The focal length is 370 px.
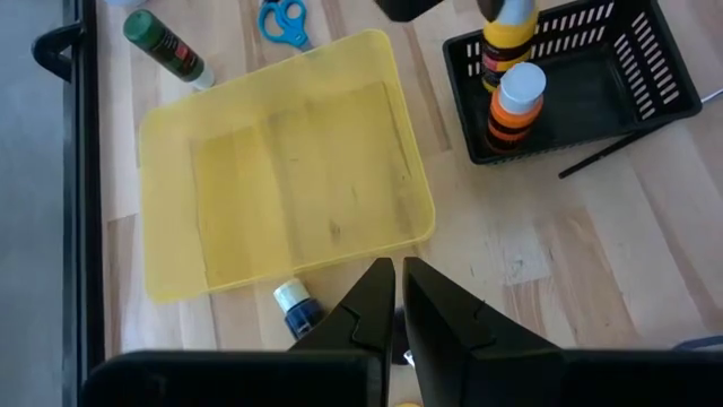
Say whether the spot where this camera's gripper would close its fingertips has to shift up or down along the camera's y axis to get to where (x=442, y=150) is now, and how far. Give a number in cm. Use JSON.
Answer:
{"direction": "up", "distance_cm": 7.1}

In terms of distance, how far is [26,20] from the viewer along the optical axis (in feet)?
6.632

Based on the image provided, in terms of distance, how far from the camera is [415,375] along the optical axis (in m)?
0.303

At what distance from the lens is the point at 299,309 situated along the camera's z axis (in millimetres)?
312

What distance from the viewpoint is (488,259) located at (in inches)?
12.17

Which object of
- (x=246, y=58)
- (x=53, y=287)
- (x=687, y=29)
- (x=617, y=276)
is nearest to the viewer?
(x=617, y=276)

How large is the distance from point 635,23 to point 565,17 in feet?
0.171

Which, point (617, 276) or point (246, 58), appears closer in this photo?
point (617, 276)

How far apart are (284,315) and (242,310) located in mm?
46

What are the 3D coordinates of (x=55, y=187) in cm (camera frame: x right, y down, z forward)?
(-146.4, -9.5, 171.5)

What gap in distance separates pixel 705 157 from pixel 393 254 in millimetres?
258

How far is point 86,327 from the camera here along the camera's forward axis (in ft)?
1.247

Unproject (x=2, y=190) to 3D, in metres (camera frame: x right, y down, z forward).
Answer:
(-1.793, -0.082, 1.795)

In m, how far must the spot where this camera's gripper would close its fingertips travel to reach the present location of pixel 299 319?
0.222

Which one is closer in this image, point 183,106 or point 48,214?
point 183,106

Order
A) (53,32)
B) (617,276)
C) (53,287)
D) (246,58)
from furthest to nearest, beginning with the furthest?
1. (53,287)
2. (53,32)
3. (246,58)
4. (617,276)

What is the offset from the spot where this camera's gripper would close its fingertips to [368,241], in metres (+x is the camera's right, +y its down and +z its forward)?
(-0.006, 0.013, 0.229)

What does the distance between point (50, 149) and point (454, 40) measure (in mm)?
2195

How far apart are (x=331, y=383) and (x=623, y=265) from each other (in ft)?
1.058

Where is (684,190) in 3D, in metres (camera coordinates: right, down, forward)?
(0.249, -0.013, 0.283)

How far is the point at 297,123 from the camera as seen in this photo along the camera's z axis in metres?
0.384

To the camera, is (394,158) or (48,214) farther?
(48,214)

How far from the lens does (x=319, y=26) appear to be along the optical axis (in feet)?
1.326

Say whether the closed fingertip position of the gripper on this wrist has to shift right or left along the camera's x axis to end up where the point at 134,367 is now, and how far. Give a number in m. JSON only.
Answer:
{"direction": "left", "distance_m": 0.032}

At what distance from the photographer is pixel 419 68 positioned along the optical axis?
36.3 centimetres

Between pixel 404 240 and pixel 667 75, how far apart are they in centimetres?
23.2

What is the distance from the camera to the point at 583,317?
282 millimetres
